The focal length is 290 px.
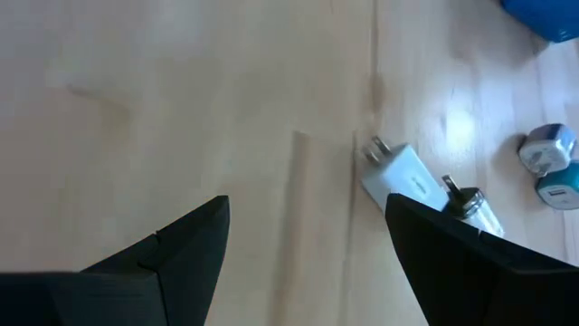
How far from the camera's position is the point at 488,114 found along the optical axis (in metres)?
0.27

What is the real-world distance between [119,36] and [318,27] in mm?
130

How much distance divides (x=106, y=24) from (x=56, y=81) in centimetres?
4.1

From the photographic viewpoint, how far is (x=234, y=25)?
0.19 m

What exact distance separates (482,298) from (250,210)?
0.12 m

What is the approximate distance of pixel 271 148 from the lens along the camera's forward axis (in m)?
0.18

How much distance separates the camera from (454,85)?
0.26 metres

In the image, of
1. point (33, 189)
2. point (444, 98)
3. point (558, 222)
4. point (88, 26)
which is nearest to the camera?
point (33, 189)

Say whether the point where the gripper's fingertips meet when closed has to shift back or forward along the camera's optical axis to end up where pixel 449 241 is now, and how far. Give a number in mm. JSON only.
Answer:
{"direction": "back", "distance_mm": 37}

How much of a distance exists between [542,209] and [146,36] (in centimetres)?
34.5

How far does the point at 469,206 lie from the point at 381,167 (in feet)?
0.22

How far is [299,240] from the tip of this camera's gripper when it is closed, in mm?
67

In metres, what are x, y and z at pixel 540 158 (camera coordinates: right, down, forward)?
(0.221, -0.001, 0.254)

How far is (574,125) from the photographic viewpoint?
0.32 metres

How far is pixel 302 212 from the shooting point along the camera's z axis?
0.17m

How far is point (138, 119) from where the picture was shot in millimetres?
152

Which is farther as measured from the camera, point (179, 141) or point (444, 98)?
point (444, 98)

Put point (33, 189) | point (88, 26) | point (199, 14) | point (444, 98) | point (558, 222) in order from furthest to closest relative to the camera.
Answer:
point (558, 222) > point (444, 98) > point (199, 14) > point (88, 26) > point (33, 189)

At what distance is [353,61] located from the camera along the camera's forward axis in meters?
0.22

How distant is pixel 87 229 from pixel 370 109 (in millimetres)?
185

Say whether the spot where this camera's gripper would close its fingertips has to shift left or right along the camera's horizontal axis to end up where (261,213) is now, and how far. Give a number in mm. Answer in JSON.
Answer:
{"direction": "left", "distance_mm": 25}

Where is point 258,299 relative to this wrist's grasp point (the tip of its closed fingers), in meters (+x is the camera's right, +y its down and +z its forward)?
(-0.026, 0.055, 0.045)

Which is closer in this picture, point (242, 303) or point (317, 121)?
point (242, 303)

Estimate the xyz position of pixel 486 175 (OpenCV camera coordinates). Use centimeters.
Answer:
(16.7, 1.2, 24.5)

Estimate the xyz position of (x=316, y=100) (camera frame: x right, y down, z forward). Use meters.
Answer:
(0.019, -0.041, 0.197)

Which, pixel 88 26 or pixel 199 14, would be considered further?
pixel 199 14

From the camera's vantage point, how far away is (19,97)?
0.443 feet
